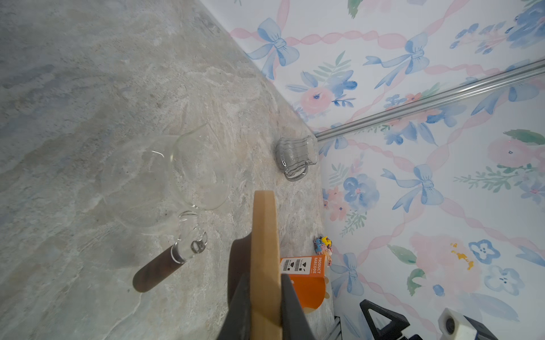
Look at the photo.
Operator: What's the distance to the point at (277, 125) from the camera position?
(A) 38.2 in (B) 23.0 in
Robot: B
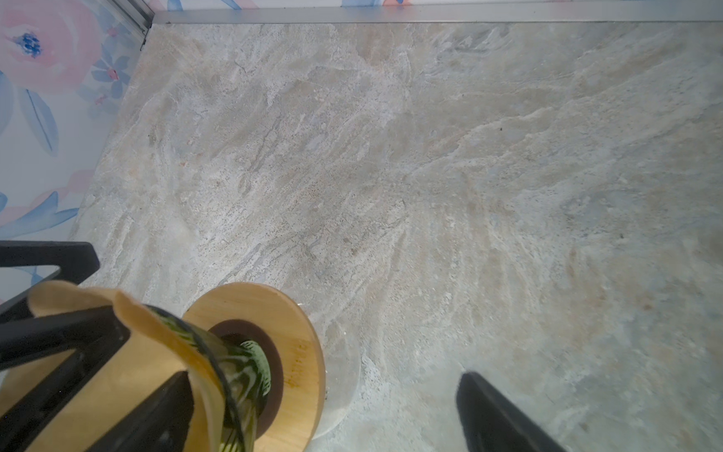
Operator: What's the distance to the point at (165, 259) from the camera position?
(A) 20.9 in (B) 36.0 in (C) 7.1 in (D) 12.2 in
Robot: D
